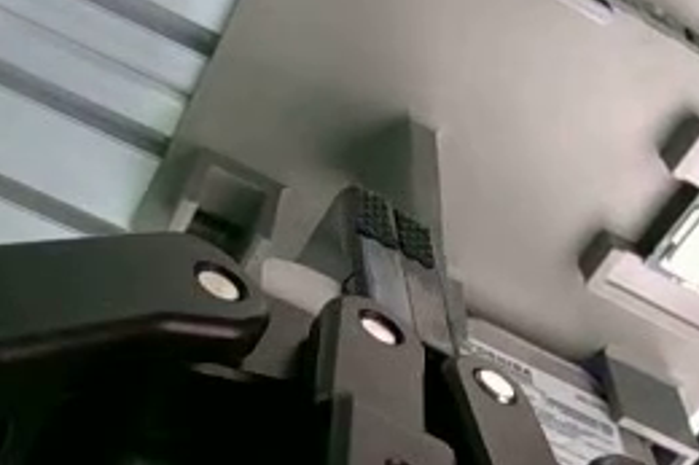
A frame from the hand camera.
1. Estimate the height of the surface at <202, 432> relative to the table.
~9.6 in
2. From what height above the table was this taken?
~13.1 in
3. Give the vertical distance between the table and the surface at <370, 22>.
~0.0 in
